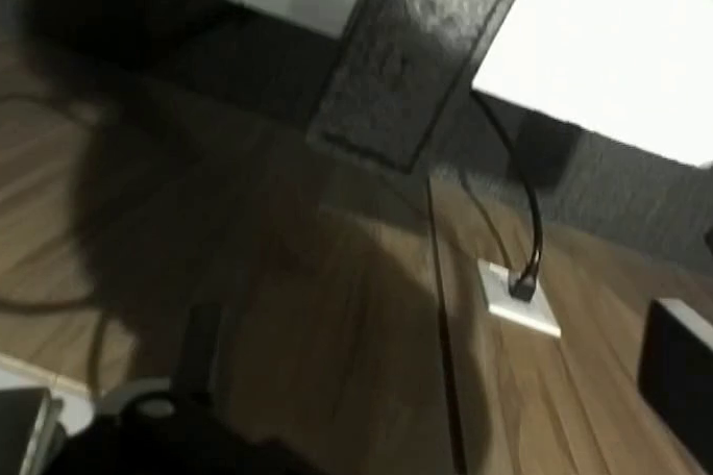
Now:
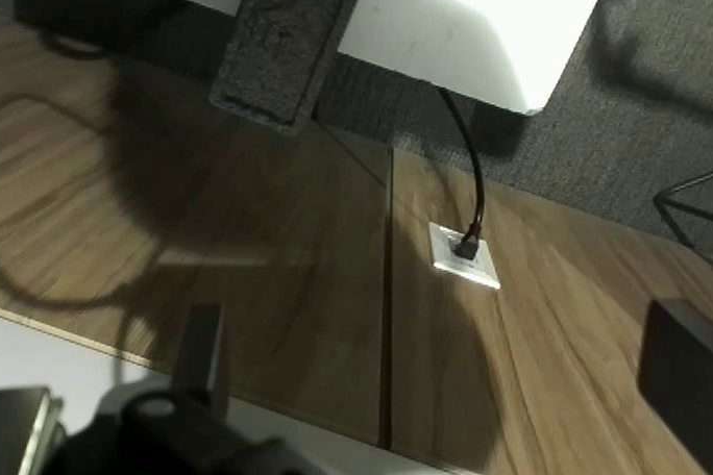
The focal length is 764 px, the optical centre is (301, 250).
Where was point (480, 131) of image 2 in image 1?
[525, 161]
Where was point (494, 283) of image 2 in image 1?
[554, 330]
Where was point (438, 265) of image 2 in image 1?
[493, 308]
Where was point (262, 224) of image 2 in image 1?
[304, 262]
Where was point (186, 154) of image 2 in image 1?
[217, 182]
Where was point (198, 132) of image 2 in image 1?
[228, 158]
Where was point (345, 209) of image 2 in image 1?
[389, 245]
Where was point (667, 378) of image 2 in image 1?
on the gripper
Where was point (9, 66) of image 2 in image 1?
[29, 84]
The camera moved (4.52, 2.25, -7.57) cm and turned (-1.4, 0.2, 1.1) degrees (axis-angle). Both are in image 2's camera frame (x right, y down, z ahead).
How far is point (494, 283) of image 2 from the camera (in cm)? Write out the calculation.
Match in image 1: (554, 330)
Lens distortion: small
With the camera's turn undone = (554, 330) rotated by (1.4, -0.2, -1.1) degrees = (552, 306)
Disparity in x = 552 - 494 = 58 px
Pixels from centre = 552 - 301 = 251 px
Depth = (focal length * move right - pixels from centre * move ahead) / disparity = (764 * 4.52 - 251 * (-7.57)) / 58 = (3453.28 - (-1900.07)) / 58 = 5353.35 / 58 = 92.3 cm
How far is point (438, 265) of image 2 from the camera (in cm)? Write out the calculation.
Match in image 1: (493, 308)
Lens distortion: small
With the camera's turn undone = (493, 308) rotated by (1.4, -0.2, -1.1) degrees = (491, 286)
Disparity in x = 491 - 438 = 53 px
Pixels from centre = 491 - 301 = 190 px
Depth = (focal length * move right - pixels from centre * move ahead) / disparity = (764 * 4.52 - 190 * (-7.57)) / 53 = (3453.28 - (-1438.3)) / 53 = 4891.58 / 53 = 92.3 cm
